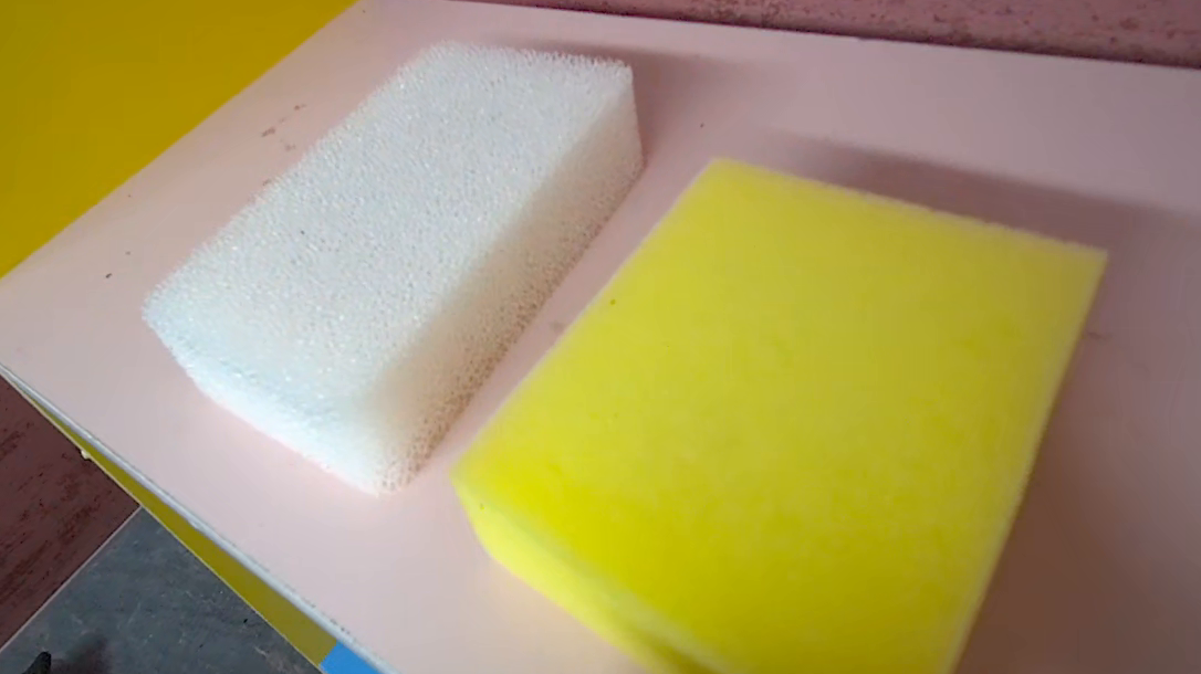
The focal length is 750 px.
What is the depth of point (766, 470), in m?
0.108
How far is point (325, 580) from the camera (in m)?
0.142
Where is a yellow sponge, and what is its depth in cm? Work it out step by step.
Position in the image: (784, 432)
Edge pixels: (539, 366), (999, 548)
Size in the image = sqrt((999 - 539)^2 + (548 - 366)^2) = 495 px
True size: about 7.0 cm
Depth = focal length * true size / size in the image = 750 * 7.0 / 495 = 10.6 cm
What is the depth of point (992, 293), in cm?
11.8
